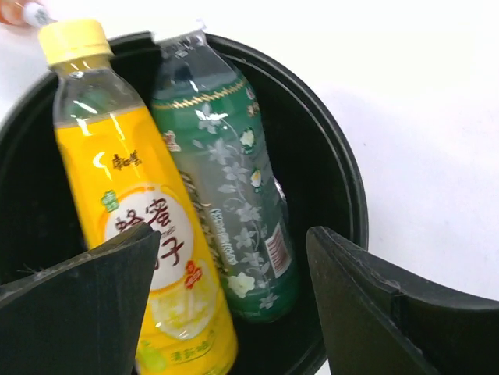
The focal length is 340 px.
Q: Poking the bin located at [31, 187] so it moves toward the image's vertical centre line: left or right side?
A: left
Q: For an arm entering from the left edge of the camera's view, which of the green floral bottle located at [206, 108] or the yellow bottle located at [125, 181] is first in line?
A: the yellow bottle
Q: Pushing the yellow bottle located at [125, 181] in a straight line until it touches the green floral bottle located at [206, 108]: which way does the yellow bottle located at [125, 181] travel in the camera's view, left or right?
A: right
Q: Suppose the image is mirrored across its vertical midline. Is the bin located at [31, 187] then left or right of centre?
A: right
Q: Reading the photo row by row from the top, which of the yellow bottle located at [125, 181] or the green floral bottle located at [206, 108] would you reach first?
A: the green floral bottle
